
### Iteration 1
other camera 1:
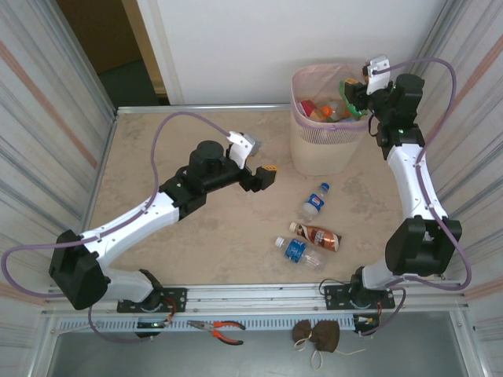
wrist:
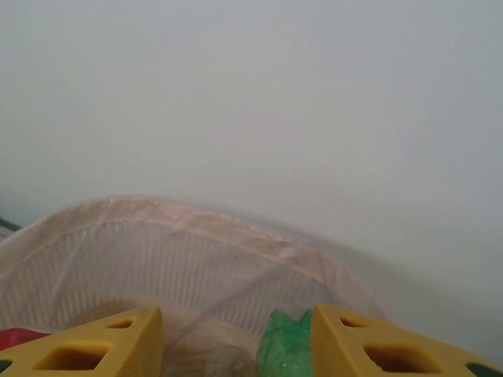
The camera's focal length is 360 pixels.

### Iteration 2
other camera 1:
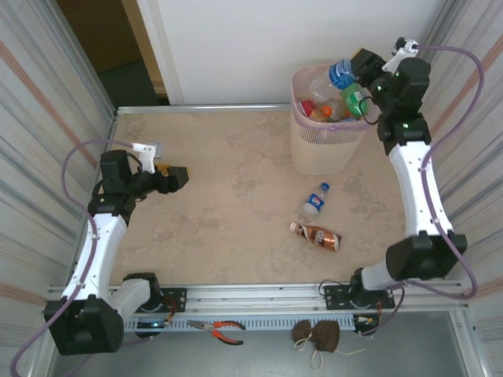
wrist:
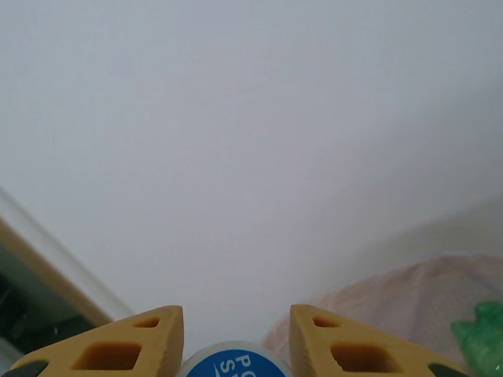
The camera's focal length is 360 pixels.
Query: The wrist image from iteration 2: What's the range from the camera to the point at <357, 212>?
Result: 0.516 m.
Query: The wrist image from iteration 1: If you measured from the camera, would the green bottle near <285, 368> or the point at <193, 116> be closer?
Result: The green bottle near <285, 368>.
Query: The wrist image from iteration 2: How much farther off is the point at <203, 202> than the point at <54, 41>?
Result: 0.102 m.
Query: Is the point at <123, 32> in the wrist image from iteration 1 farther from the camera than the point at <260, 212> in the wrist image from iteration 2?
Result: No.
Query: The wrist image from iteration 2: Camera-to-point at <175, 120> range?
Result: 0.487 m.
